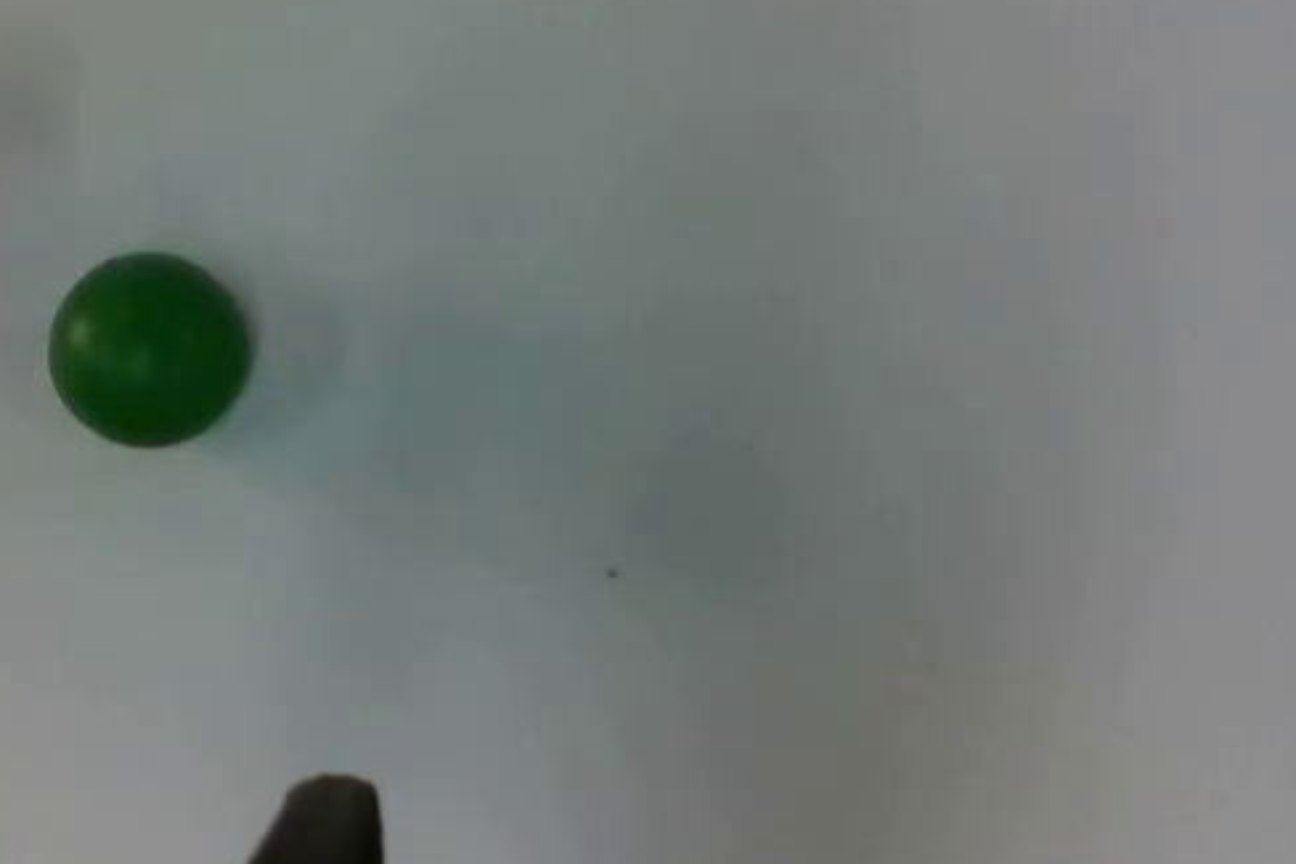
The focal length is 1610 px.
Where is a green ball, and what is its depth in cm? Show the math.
Pixel: (149, 351)
Edge pixels: (79, 280), (218, 419)
Apparent span = √((218 − 79)² + (419 − 280)²) = 197 px
Actual span ≈ 4.3 cm
Distance from the camera = focal length × actual span / apparent span = 1610 × 4.3 / 197 = 35.1 cm
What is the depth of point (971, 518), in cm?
37.3
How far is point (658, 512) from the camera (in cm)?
37.6
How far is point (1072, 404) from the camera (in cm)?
37.9
